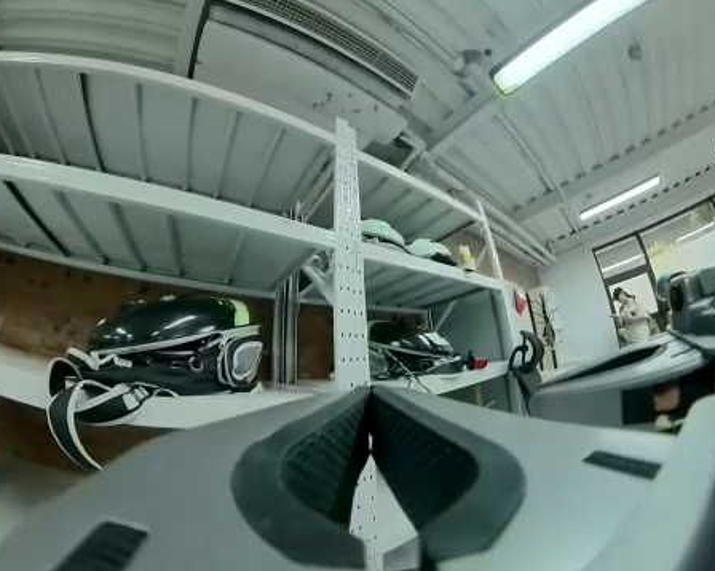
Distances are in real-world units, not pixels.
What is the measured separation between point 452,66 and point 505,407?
188.9 centimetres

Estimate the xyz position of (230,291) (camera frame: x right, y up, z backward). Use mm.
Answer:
(-558, -29, -992)

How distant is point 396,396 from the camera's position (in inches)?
3.86

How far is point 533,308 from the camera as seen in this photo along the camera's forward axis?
3.00 metres

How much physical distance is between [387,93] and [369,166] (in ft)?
2.66

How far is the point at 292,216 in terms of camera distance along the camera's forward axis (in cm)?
125.1

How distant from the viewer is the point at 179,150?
736 millimetres

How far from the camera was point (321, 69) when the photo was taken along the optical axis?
1017mm

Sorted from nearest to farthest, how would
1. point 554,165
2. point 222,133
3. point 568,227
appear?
point 222,133 → point 554,165 → point 568,227

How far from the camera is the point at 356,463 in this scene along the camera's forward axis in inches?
3.69

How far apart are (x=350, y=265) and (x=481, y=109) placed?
5.446 ft

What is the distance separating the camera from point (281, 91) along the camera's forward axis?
1.12m

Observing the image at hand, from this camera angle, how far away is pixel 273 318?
1060mm

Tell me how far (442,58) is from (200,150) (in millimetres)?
1587

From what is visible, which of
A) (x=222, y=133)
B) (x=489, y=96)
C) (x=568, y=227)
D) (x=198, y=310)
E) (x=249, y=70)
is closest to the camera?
(x=198, y=310)

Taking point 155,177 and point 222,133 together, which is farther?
point 155,177

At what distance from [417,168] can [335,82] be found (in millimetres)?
947

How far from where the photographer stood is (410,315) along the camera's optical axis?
1617 millimetres

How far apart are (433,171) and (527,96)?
3.417 feet

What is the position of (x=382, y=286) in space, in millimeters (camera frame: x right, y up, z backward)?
(115, -5, -1111)

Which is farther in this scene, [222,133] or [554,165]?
[554,165]

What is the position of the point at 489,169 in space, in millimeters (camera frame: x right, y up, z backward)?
(1404, 1223, -2187)

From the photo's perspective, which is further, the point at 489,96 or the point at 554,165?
the point at 554,165
